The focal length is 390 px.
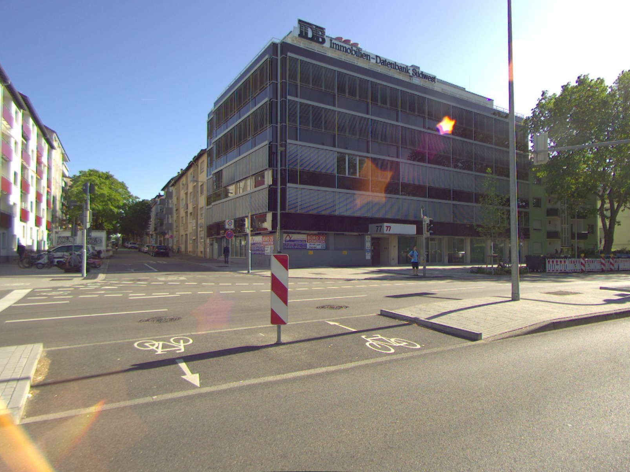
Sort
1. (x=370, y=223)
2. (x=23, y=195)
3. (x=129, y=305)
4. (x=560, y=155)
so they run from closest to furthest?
(x=129, y=305) < (x=370, y=223) < (x=560, y=155) < (x=23, y=195)

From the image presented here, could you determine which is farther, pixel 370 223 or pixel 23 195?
pixel 23 195

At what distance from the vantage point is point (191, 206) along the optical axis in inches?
2050

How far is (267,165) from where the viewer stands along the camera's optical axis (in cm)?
2998

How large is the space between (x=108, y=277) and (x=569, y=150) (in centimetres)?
4044

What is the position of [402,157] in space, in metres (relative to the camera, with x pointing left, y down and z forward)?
(-8.11, -6.99, 36.19)

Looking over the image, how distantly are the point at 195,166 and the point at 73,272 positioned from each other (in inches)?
1289

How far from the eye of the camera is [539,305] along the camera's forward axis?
8.43 meters

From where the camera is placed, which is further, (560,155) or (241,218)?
(560,155)

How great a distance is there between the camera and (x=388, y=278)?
18234mm

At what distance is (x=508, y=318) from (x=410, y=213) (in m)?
30.3

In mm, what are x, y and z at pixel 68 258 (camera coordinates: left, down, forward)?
(13943, 1241, 21795)

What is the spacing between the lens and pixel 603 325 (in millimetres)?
7366

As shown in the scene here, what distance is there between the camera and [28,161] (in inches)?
1631

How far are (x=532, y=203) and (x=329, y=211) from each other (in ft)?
103

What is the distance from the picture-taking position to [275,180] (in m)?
30.0

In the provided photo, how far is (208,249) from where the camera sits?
44.9 m

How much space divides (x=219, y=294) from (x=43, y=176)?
51.5 meters

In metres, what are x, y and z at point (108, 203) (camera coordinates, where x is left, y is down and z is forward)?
(31.26, -4.76, 58.27)

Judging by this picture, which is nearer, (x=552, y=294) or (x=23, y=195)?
(x=552, y=294)

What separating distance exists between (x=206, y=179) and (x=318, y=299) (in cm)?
3758

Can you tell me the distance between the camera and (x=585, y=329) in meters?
6.87

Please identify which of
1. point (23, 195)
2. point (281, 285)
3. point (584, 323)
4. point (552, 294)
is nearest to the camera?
point (281, 285)
